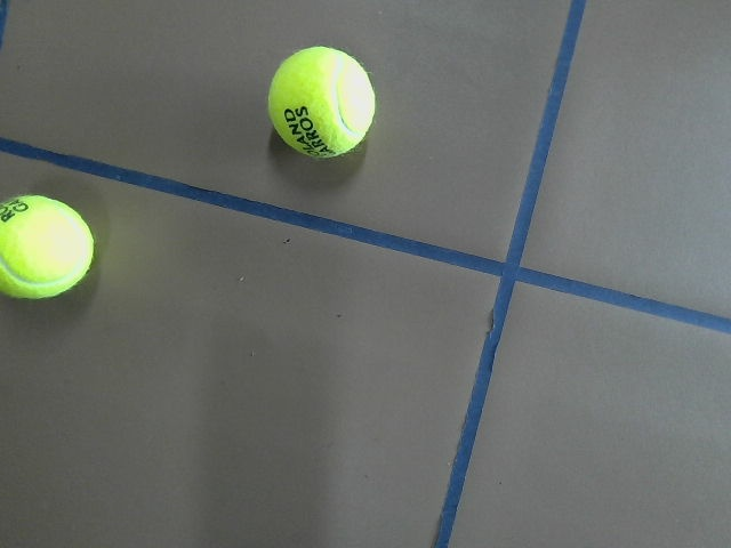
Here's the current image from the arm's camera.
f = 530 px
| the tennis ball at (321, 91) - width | 65 mm |
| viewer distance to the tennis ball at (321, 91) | 311 mm |
